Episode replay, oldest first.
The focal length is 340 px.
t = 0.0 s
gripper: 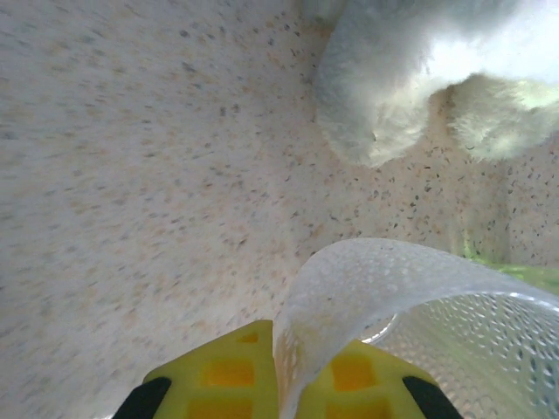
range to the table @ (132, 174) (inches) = 6
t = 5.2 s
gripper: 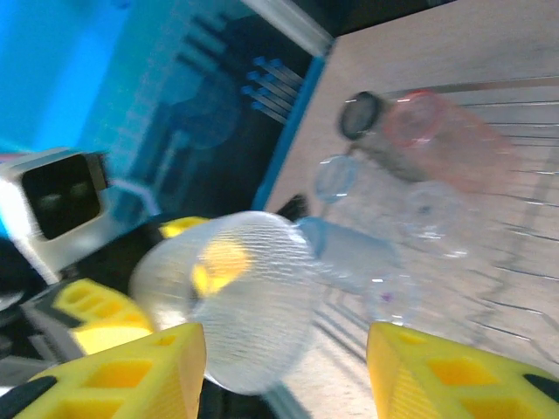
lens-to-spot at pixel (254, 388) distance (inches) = 5
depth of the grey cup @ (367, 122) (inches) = 15
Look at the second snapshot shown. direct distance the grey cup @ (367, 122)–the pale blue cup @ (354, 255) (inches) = 6
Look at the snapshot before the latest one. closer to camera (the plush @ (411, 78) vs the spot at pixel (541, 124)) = plush @ (411, 78)
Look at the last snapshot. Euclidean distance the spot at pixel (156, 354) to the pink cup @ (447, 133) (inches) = 13
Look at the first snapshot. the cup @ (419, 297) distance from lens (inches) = 2
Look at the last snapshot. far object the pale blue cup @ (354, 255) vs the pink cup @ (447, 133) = pale blue cup
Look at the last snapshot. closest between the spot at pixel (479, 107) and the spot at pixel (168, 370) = spot at pixel (168, 370)
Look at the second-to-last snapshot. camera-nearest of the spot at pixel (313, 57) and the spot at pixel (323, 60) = spot at pixel (323, 60)
